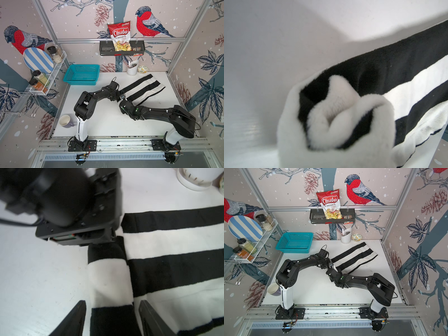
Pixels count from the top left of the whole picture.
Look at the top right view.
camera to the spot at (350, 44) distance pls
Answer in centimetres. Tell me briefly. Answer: The spot at (350, 44) lies at roughly 9.1 centimetres from the camera.
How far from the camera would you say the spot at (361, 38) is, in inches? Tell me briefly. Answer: The camera sees the spot at (361, 38) at a depth of 3.7 inches.
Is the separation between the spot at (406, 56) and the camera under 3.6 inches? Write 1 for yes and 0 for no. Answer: 0
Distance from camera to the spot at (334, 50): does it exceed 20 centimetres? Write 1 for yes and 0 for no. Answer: 0
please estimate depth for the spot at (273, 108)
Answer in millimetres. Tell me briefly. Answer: The distance from the camera to the spot at (273, 108) is 78 millimetres.
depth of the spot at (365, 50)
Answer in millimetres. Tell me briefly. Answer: Seen from the camera, the spot at (365, 50) lies at a depth of 100 millimetres.
